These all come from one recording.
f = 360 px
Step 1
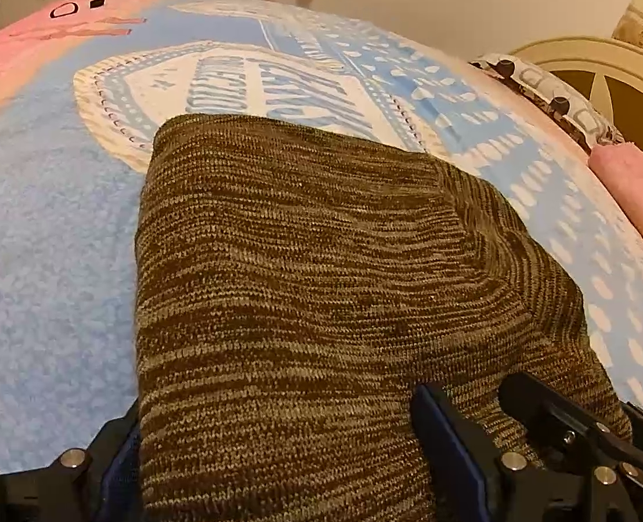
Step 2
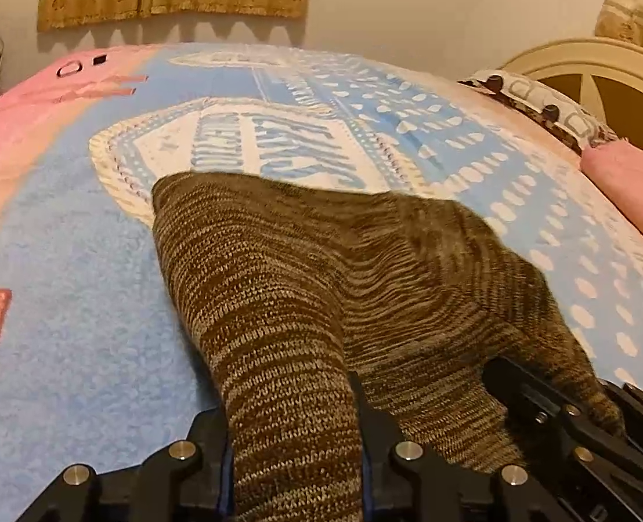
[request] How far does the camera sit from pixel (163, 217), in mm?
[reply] 149
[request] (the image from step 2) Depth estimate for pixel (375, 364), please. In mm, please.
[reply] 134
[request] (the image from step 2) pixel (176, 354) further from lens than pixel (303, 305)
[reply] Yes
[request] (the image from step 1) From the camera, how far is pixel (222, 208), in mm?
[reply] 108
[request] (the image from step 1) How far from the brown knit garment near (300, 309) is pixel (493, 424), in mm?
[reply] 77
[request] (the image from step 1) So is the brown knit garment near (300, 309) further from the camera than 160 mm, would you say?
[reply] No
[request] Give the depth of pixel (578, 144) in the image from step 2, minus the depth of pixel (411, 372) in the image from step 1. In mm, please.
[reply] 713
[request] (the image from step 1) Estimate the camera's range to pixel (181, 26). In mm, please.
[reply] 428
